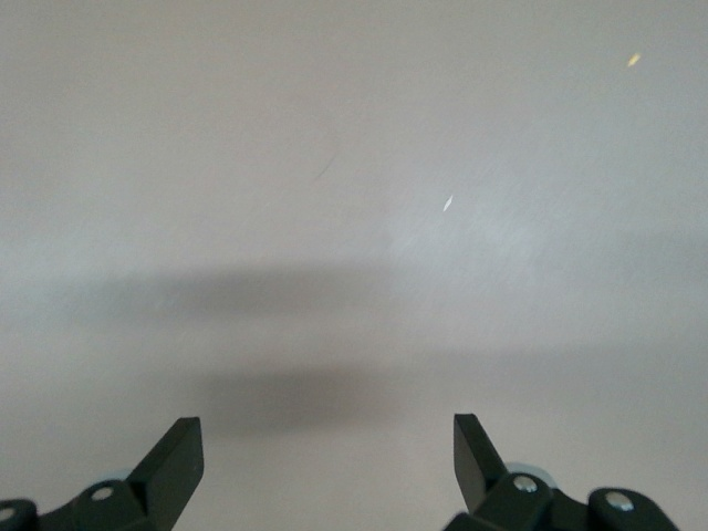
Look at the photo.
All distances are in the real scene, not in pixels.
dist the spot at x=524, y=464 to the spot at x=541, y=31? 28.4 cm
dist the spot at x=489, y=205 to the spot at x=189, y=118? 20.7 cm
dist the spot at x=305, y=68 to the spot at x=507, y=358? 23.3 cm
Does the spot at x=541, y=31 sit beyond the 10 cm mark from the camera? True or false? true
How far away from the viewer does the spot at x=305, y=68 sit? 28.2 cm
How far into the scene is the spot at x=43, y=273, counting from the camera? 28.8 cm
